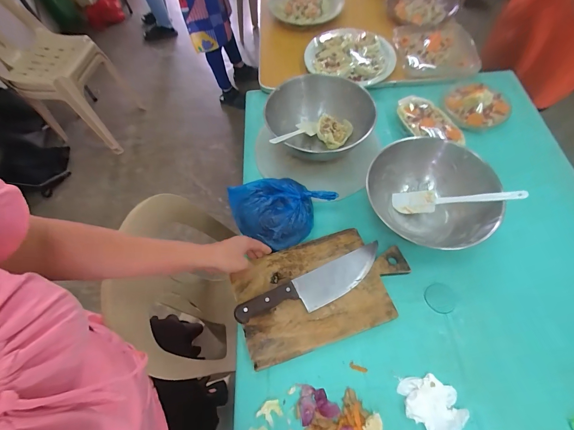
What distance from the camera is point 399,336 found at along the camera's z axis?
1.618ft

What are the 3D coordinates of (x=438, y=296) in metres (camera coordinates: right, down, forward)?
(0.283, 0.152, 0.527)

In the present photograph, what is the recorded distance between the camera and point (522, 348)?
0.486 m

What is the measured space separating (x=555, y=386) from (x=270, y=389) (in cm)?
46.0

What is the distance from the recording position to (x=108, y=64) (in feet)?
5.701

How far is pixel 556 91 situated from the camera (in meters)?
1.109

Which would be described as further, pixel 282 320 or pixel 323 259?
pixel 323 259

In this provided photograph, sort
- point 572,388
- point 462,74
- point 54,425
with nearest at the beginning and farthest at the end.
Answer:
1. point 54,425
2. point 572,388
3. point 462,74

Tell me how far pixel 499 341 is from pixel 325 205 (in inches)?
15.81

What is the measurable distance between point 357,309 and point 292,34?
89.8 centimetres

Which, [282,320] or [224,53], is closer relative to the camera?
[282,320]

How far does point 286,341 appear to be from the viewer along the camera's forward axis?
487 mm

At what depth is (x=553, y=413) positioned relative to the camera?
17.15 inches

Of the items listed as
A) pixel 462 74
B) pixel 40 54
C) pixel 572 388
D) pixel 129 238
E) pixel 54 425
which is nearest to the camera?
pixel 54 425

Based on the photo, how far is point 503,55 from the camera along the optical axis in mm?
1198

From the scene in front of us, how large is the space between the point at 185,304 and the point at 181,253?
1.243 feet

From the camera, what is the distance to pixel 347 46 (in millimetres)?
783

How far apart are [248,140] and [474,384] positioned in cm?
72.0

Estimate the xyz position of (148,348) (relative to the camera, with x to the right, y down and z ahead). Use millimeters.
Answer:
(-256, 247, 520)

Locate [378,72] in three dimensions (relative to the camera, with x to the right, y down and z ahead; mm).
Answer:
(248, -383, 758)

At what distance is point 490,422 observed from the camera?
1.431 ft

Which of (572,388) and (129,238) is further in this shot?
(572,388)

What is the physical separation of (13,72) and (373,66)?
1.902 meters
